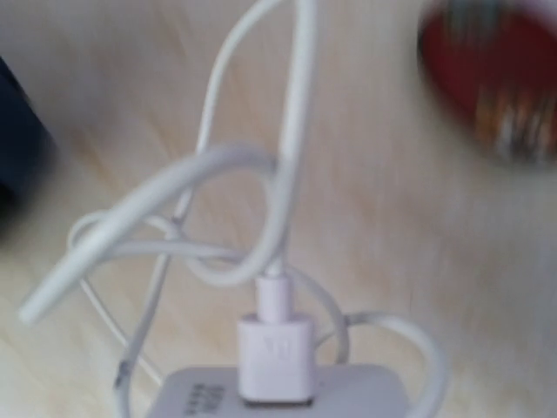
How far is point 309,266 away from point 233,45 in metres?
0.18

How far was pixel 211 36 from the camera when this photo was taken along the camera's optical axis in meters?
0.34

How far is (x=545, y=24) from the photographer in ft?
1.08

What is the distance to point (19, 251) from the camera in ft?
0.92

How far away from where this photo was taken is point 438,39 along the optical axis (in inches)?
12.84

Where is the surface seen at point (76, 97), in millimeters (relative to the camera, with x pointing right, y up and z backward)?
(-152, 85, -318)

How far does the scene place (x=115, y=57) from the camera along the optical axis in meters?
0.33

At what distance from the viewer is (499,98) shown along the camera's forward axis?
31.4 centimetres

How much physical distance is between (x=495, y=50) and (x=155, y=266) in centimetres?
31.0

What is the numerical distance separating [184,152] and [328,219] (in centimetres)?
10.9

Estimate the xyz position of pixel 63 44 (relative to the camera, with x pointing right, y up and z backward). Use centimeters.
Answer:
(-17.4, 13.6, -33.4)

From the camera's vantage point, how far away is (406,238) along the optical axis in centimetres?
28.9

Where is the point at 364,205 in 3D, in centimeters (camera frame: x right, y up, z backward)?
(6.1, 0.3, -29.5)

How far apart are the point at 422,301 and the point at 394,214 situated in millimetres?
61

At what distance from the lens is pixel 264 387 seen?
0.08 metres

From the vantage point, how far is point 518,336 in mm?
269

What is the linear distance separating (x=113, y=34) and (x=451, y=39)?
0.27 metres

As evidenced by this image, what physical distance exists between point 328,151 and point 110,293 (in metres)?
0.17
